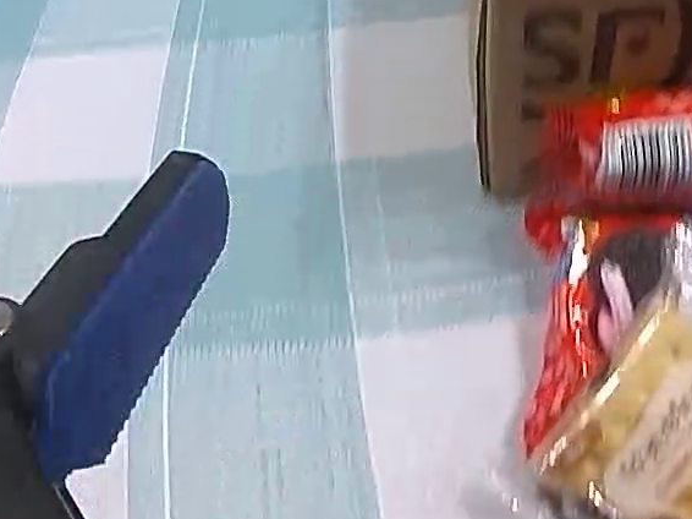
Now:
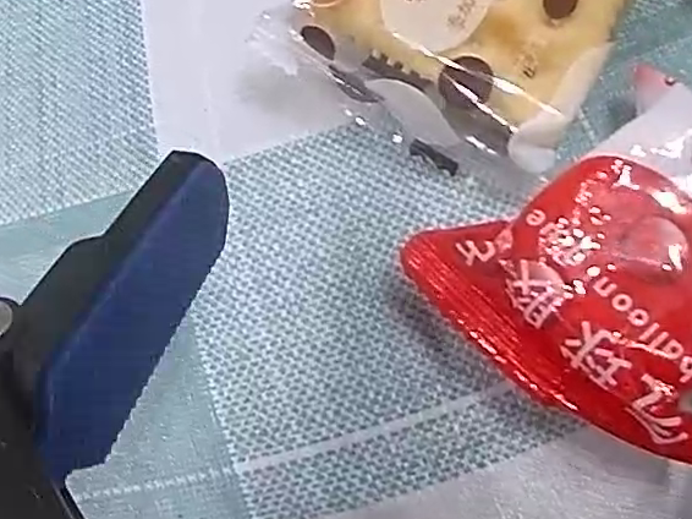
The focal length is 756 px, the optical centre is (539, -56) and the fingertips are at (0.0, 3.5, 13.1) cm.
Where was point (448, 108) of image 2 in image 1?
out of view
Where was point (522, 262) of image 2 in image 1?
out of view
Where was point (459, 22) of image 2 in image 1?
[663, 493]
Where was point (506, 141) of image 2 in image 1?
out of view
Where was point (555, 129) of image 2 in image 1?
out of view
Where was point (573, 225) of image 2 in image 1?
out of view
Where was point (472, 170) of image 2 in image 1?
out of view
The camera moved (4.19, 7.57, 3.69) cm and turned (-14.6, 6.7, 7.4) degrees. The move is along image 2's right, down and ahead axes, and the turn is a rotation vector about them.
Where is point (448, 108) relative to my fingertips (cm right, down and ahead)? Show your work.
Same point in image 1: out of view, so can't triangulate
Depth by eye ≈ 14.0 cm
Right of the camera = (x - centre x) · depth / focal length = (448 - 539) · 14.0 / 756 = -1.7 cm
Down from the camera = (y - centre y) · depth / focal length = (108 - (-56)) · 14.0 / 756 = 3.0 cm
Offset = (right, down, depth) - fingertips = (-1.7, 3.0, 14.0) - (0.0, 3.5, 13.1) = (-1.7, -0.5, 0.9) cm
Would closing now pinch that exact spot? maybe
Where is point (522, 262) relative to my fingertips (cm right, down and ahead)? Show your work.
Same point in image 1: out of view, so can't triangulate
Depth by eye ≈ 11.1 cm
Right of the camera ≈ -0.3 cm
Down from the camera ≈ 5.0 cm
Offset = (right, down, depth) - fingertips = (-0.3, 5.0, 11.1) - (0.0, 3.5, 13.1) = (-0.3, 1.5, -2.0) cm
Would closing now pinch that exact spot? yes
